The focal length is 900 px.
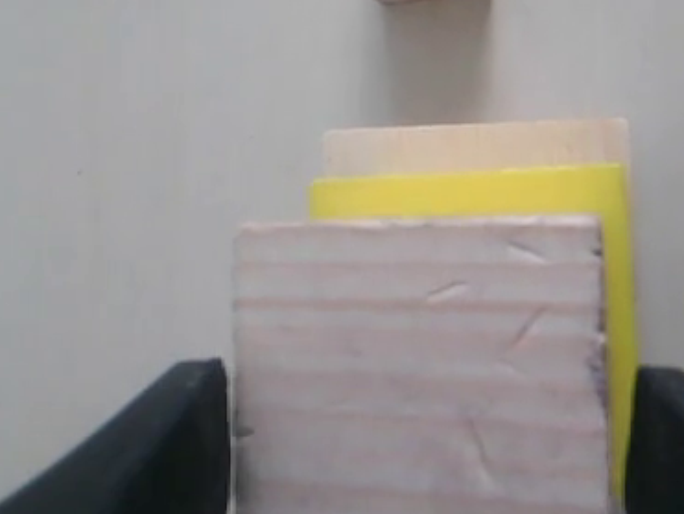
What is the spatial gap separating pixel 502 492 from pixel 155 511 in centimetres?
3.9

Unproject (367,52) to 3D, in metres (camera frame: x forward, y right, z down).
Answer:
(0.311, 0.009, -0.071)

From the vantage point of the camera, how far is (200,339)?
1.083 ft

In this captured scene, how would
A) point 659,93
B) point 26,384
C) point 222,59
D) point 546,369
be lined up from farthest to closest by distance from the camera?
point 26,384
point 222,59
point 659,93
point 546,369

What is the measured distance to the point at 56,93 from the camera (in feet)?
1.12

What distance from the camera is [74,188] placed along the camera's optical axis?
34.1 cm

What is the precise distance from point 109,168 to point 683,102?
202 mm

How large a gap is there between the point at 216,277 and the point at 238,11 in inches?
3.73

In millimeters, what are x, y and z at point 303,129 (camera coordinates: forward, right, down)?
(318, -14, -45)

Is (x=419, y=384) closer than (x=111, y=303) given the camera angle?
Yes

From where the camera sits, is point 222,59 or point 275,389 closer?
point 275,389

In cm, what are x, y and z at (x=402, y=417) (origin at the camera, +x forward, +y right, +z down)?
(11.2, 0.7, 1.9)

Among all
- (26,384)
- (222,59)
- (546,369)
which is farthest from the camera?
(26,384)

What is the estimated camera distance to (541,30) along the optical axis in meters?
0.29

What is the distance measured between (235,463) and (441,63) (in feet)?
0.70

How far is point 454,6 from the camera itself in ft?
0.99

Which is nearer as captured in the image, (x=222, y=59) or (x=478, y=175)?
(x=478, y=175)

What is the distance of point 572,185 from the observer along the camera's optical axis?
0.520 ft

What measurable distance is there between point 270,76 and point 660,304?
15.5 centimetres

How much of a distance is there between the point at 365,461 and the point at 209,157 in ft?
0.75

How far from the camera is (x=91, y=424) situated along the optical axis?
0.34 meters

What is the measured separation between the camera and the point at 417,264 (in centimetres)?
11.1

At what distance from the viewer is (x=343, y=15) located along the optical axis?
1.028ft
